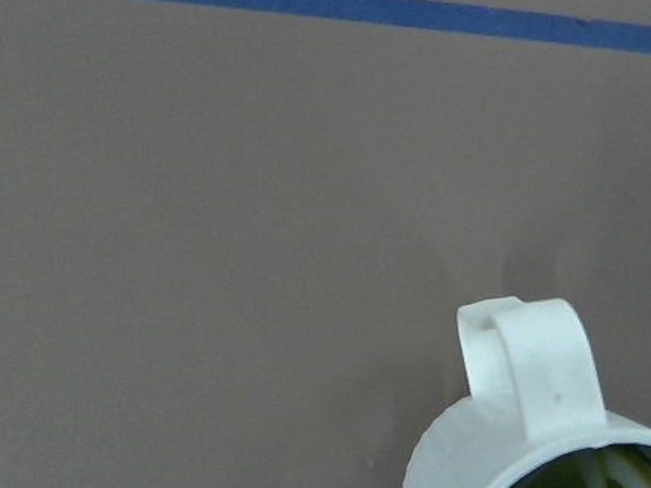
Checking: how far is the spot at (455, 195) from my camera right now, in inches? Roughly 9.5 inches
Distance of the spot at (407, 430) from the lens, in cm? Roughly 24.6 centimeters
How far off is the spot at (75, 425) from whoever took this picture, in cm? Roughly 24.5 centimeters
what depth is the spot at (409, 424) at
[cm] Roughly 24.6 centimeters
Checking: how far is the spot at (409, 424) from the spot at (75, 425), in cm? Roughly 11.5 centimeters
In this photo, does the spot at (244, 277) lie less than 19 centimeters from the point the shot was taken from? No
